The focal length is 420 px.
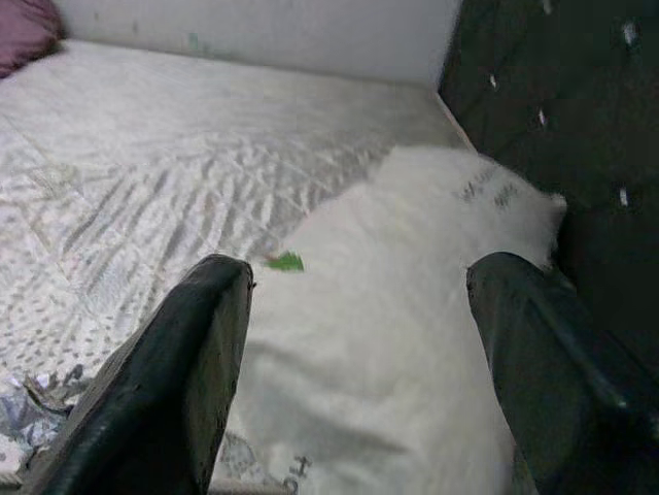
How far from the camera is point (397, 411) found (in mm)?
343

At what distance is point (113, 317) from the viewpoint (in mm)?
523

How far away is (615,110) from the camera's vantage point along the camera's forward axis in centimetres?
63.0

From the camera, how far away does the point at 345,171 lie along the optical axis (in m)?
0.897

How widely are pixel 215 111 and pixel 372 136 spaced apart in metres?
0.399

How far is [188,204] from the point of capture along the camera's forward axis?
73.3 centimetres

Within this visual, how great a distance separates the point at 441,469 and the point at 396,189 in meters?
0.336

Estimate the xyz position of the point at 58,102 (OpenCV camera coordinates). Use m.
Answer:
(-0.635, -0.337, 0.980)

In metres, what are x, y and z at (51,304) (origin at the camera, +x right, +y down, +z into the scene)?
(-0.349, 0.073, 0.527)

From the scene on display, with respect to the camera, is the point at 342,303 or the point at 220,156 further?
the point at 220,156

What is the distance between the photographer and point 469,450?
12.98 inches

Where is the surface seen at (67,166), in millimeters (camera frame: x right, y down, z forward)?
(-488, -149, 779)

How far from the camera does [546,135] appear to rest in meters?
0.787

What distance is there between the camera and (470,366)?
14.37 inches

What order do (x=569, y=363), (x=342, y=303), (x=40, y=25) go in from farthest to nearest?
(x=40, y=25)
(x=342, y=303)
(x=569, y=363)

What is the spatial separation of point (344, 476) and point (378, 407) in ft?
0.264

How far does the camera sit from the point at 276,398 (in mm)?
387

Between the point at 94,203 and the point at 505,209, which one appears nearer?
the point at 505,209

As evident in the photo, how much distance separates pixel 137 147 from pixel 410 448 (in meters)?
0.792

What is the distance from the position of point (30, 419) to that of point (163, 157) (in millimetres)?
557

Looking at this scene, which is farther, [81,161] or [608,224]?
[81,161]

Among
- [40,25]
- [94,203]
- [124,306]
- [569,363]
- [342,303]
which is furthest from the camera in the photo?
[40,25]

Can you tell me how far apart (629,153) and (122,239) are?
75.6 centimetres
